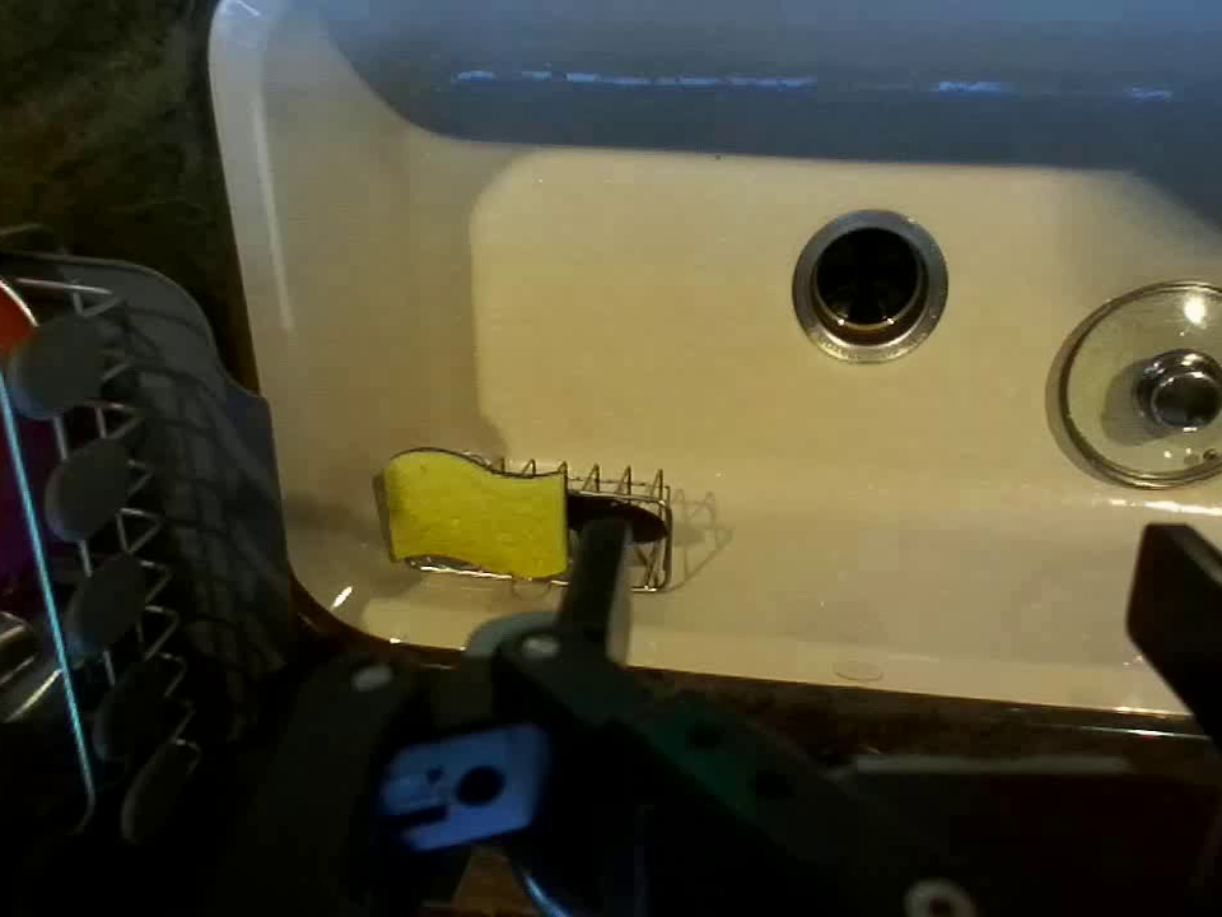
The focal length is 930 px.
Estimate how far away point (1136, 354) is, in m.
0.683
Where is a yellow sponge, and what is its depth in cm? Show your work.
Location: (476, 513)
Endpoints: (384, 500), (565, 526)
Span in the image = sqrt((565 - 384)**2 + (526 - 500)**2) = 183 px
Actual span ~ 11.9 cm
Depth = focal length * actual span / span in the image = 930 * 11.9 / 183 = 60.5 cm
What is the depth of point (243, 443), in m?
0.516
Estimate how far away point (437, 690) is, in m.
0.113
